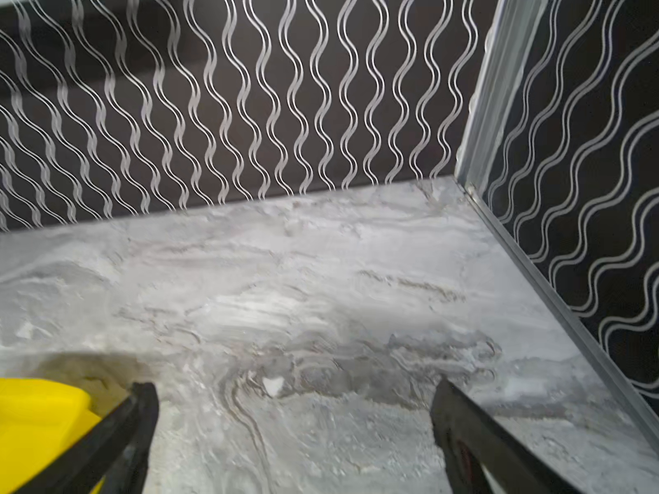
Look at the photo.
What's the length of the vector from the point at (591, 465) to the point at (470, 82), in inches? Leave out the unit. 17.6
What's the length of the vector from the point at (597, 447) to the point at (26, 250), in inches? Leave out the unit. 31.8
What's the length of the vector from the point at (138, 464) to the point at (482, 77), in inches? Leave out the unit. 21.8
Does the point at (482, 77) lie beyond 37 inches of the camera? No.
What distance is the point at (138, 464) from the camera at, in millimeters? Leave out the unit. 78
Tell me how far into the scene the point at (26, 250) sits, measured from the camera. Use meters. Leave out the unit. 0.452
